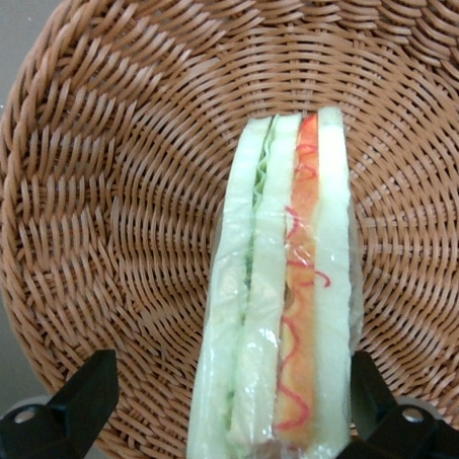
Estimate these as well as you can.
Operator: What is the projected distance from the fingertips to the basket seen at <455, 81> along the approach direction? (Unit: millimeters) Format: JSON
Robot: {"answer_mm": 45}
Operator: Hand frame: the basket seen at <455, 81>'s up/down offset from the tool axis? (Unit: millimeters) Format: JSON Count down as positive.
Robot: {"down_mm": -119}
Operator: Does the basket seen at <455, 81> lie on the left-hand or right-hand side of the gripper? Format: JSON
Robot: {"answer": "right"}
